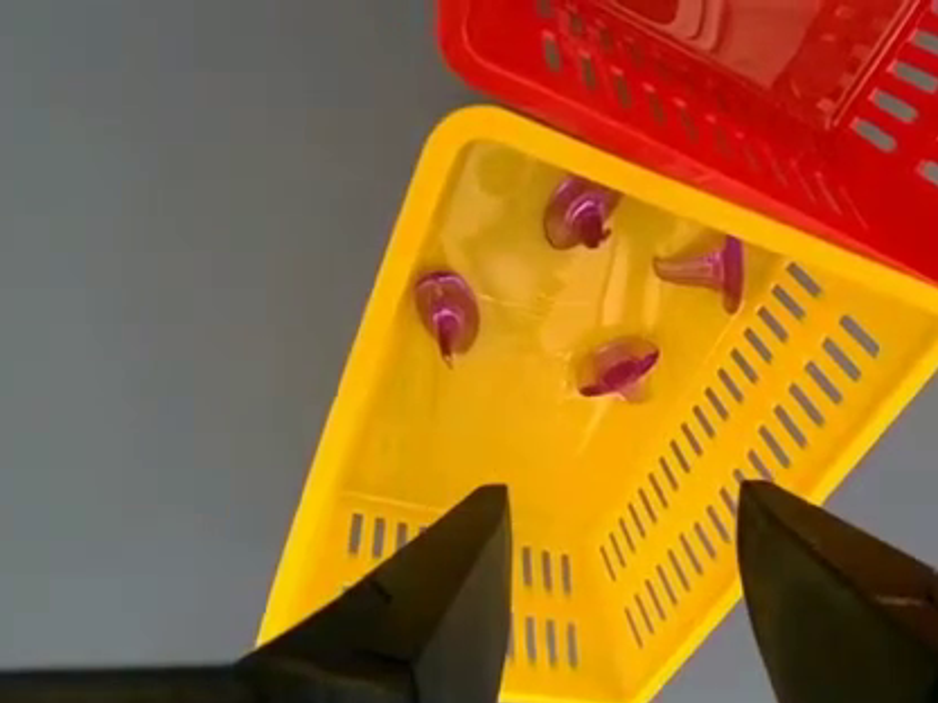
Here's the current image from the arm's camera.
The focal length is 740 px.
<question>The red basket at (x=887, y=120) within 30cm of the fingers' ends?</question>
<answer>Yes</answer>
<question>how far do the fingers have to go forward to get to the yellow basket at (x=788, y=379)</question>
<answer>8.0cm</answer>
<question>does the gripper need to shift left to line up with the yellow basket at (x=788, y=379)</question>
<answer>No</answer>
